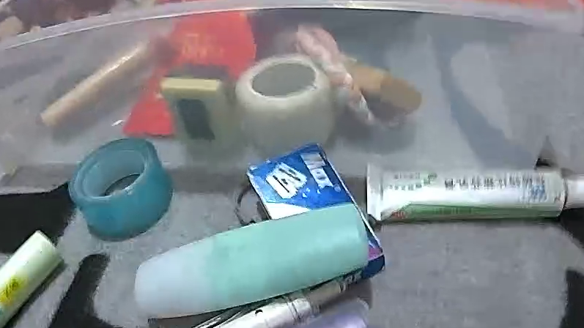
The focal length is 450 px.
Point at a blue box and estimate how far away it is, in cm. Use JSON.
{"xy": [299, 179], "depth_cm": 14.9}
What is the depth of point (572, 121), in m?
0.157
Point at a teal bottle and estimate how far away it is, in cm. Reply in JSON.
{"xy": [248, 267], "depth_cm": 12.7}
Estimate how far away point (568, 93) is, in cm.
16.5
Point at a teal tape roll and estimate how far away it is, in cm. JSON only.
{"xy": [123, 190], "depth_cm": 16.4}
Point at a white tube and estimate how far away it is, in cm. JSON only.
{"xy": [475, 190], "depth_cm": 13.4}
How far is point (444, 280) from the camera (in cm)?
12.9
